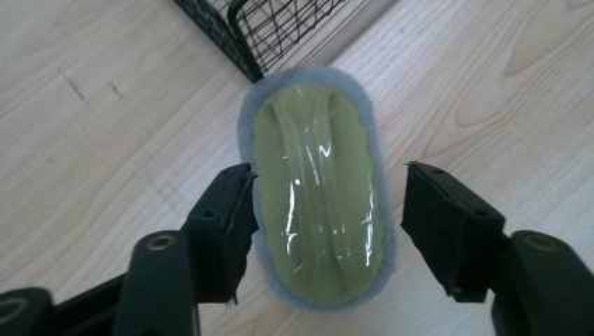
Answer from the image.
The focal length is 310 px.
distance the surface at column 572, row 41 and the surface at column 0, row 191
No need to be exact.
373 millimetres.
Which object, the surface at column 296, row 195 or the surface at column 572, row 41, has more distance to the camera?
The surface at column 572, row 41.
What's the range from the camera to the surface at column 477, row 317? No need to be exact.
174 millimetres.
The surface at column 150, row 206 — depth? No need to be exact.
193 millimetres.
